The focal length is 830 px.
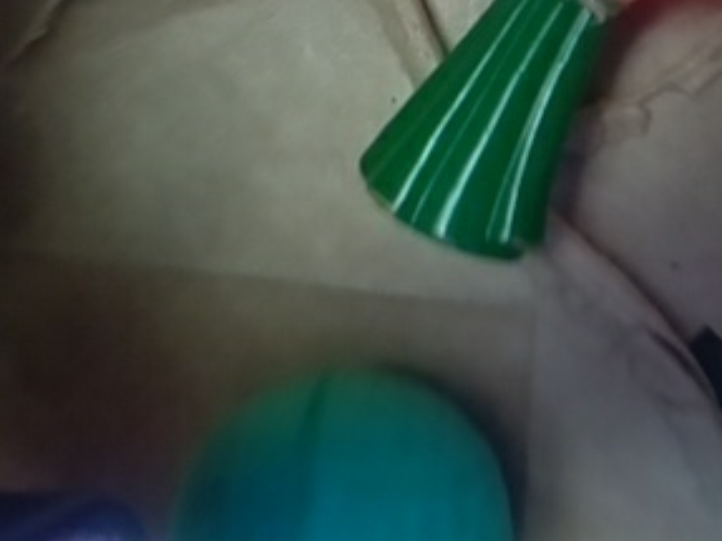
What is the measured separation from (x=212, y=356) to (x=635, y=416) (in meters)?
0.062

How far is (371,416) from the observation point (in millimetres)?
94

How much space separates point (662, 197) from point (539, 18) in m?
0.029

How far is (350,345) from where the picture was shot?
0.386ft

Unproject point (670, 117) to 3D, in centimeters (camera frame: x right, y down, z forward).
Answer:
(3.7, -1.8, 9.5)

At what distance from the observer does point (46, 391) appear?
0.140m

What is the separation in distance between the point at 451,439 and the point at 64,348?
0.233 feet

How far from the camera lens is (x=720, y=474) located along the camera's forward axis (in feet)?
0.340

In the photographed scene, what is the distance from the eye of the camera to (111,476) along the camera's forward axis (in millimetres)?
140

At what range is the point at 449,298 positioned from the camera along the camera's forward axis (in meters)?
0.111

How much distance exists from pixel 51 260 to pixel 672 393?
94mm

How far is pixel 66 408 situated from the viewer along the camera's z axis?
0.139 metres

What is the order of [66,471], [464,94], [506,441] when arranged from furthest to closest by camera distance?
[66,471]
[506,441]
[464,94]

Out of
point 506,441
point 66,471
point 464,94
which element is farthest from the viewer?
point 66,471

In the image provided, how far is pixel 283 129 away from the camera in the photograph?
11.2cm

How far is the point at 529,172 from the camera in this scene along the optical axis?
87 millimetres

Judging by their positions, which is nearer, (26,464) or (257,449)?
(257,449)

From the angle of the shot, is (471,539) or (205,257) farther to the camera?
(205,257)

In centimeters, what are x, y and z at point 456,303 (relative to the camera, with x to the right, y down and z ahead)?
(1.3, 0.4, 11.0)

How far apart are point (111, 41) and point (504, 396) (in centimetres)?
7.3

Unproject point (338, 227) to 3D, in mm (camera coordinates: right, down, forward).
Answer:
(-3, -6, 114)
